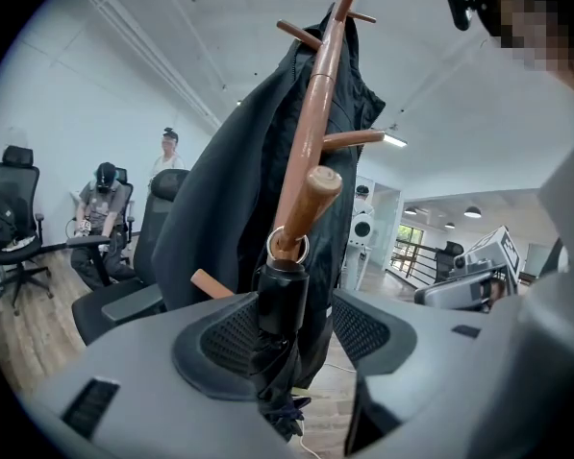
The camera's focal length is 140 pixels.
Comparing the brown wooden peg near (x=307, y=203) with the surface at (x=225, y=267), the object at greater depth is the surface at (x=225, y=267).
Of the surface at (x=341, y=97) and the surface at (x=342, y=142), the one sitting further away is the surface at (x=341, y=97).
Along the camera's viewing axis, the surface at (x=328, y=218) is 165 mm out.
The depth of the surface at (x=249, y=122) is 169 mm.
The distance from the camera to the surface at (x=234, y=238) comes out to 183 mm.
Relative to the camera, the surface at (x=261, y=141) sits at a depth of 174 mm.
